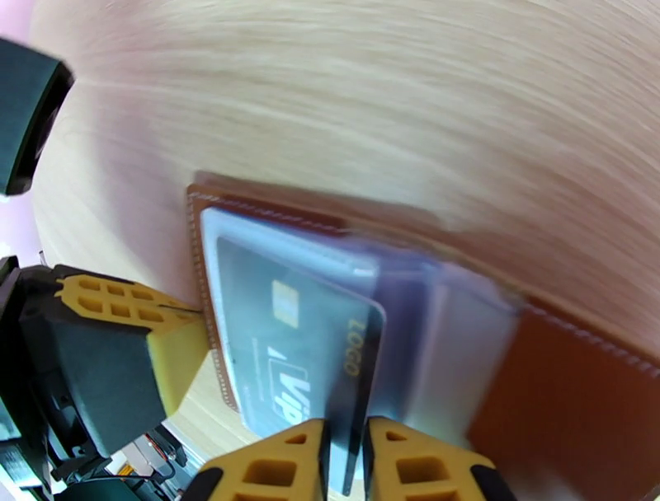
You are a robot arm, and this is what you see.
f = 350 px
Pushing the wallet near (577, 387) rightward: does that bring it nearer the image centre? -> No
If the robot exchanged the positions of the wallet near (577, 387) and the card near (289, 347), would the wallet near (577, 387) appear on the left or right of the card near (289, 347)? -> Left
